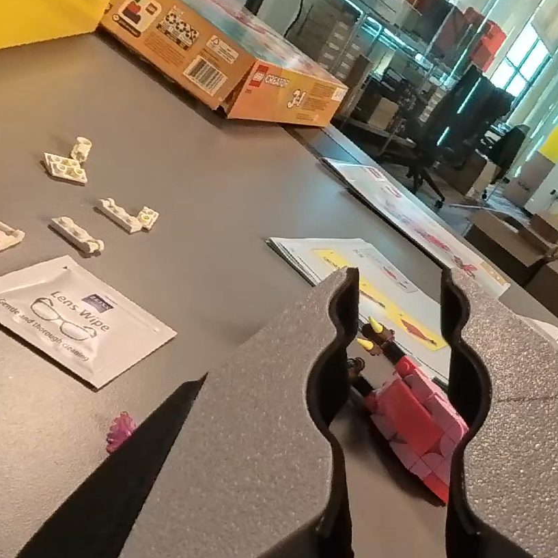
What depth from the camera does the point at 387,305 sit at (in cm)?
37.7

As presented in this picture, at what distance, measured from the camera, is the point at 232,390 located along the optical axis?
9.6 cm

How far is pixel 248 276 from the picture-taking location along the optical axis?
1.053ft

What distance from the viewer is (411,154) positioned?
4.655 meters

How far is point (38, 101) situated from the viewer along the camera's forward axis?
37.4 cm

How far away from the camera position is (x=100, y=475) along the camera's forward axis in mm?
84
